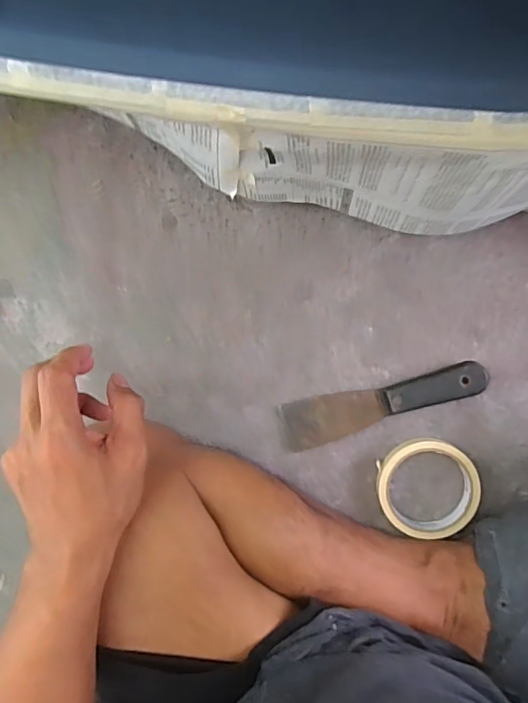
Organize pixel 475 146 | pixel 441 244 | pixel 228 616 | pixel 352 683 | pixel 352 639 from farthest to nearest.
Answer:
pixel 441 244 → pixel 352 639 → pixel 228 616 → pixel 352 683 → pixel 475 146

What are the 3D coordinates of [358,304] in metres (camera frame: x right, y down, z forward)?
(0.094, -0.046, 0.494)

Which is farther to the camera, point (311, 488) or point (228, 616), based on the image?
point (311, 488)

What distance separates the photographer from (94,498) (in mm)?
314

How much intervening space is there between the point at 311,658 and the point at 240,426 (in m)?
0.213

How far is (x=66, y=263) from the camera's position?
517 mm

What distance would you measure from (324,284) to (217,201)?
0.449 ft

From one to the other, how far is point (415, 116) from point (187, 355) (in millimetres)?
310

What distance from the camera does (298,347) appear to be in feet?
1.645

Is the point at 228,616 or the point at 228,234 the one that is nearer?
the point at 228,616

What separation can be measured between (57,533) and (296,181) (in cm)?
32.0

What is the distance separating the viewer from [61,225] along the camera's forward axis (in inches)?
20.37

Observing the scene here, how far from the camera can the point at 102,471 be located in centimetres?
31.7

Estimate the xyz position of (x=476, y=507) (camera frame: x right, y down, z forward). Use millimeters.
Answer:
(201, 148, 470)

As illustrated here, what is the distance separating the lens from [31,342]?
0.522 metres

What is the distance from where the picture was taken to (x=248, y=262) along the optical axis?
503 mm

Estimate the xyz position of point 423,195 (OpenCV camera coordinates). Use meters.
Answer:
(0.121, -0.118, 0.376)

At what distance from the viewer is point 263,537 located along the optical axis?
405 mm

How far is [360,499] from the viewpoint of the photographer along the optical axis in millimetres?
498

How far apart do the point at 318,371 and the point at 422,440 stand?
12.1 cm

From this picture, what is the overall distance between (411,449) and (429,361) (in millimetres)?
88

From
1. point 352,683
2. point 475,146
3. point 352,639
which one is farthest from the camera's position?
point 352,639

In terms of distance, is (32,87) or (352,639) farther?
(352,639)
